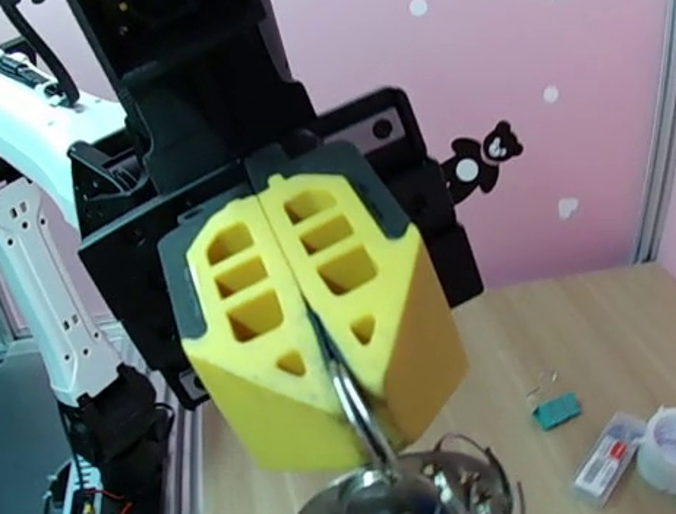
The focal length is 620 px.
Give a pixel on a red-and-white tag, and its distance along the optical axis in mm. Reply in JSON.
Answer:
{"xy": [605, 454], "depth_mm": 560}

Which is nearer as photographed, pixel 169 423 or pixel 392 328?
pixel 392 328

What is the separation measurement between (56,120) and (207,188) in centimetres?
20.4

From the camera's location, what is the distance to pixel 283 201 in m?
0.14

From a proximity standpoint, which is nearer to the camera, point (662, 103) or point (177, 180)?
point (177, 180)

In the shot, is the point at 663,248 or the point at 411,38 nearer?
the point at 411,38

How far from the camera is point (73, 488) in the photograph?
22.88 inches

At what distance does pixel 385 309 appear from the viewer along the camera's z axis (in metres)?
0.11

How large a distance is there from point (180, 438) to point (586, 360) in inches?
19.44

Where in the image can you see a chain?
(485, 500)

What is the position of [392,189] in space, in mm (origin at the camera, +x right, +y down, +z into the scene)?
(15, -18, 168)

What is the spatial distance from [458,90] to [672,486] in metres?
0.56

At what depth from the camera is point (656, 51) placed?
795mm

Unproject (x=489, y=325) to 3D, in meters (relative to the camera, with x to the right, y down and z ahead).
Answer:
(0.197, 0.088, 0.787)

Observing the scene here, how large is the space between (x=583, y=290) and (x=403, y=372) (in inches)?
31.98

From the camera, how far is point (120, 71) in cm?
13.2

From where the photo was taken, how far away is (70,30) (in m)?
0.67

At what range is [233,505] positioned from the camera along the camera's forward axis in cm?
56.8

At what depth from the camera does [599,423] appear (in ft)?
2.03
